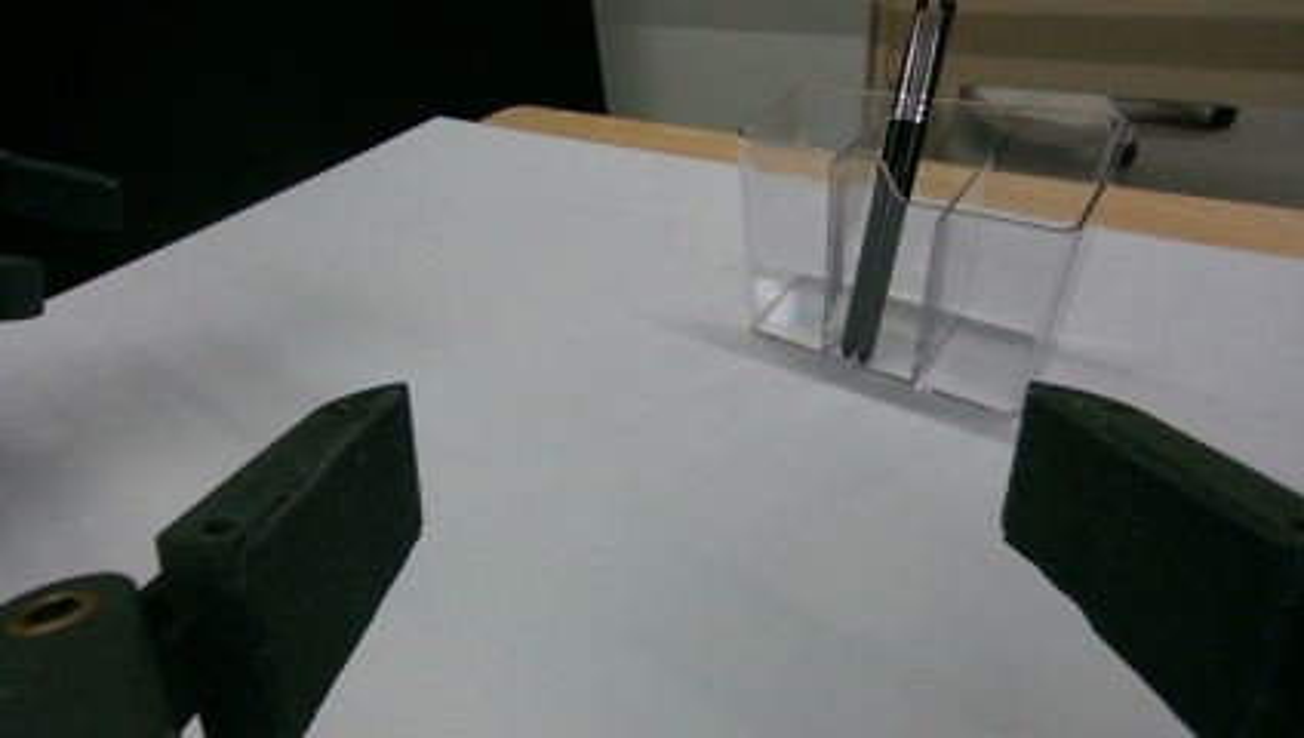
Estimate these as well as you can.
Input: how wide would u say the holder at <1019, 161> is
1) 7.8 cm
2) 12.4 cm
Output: 2
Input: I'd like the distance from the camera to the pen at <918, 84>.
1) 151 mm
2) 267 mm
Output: 2
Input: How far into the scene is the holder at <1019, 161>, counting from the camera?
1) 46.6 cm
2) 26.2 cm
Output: 2
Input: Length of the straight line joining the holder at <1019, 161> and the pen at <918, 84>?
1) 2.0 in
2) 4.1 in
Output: 1
